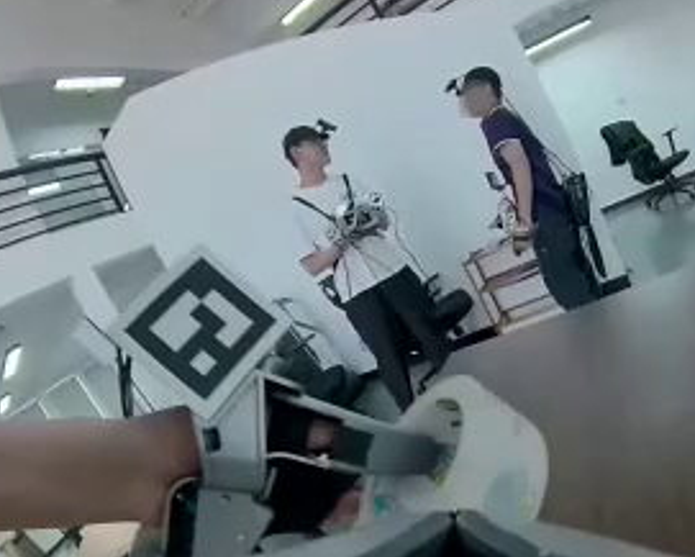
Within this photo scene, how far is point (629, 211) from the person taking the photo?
4.126 metres

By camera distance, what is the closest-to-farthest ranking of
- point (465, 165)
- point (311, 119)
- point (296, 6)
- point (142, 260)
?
point (465, 165) → point (311, 119) → point (142, 260) → point (296, 6)

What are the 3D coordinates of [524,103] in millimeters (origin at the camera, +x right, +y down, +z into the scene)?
(1095, -1181, 2286)

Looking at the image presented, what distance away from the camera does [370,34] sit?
2.650 metres

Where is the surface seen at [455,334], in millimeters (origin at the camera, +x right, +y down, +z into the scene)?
(804, 424, 2834)

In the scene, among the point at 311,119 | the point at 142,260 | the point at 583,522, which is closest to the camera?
the point at 583,522

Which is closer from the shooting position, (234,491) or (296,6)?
(234,491)

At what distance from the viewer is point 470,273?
2.736 meters

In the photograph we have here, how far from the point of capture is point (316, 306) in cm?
353.6

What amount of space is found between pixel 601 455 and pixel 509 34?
2736 millimetres

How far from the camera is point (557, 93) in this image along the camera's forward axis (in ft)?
14.230

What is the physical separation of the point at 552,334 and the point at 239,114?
340.2 centimetres

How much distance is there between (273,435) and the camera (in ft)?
0.664

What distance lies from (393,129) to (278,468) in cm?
282.9

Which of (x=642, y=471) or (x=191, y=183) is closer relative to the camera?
(x=642, y=471)

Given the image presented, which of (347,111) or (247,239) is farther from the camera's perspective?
(247,239)

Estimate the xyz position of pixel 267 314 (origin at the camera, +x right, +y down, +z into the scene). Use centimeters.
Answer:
(-4.0, 1.8, 19.9)

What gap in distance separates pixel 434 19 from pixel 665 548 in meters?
3.007

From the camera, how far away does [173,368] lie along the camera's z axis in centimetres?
17.5

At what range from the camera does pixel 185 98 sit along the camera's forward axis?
3.635 m

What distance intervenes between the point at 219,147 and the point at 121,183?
1.665 meters

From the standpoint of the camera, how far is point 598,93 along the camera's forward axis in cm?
408.5

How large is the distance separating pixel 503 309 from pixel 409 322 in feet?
2.977
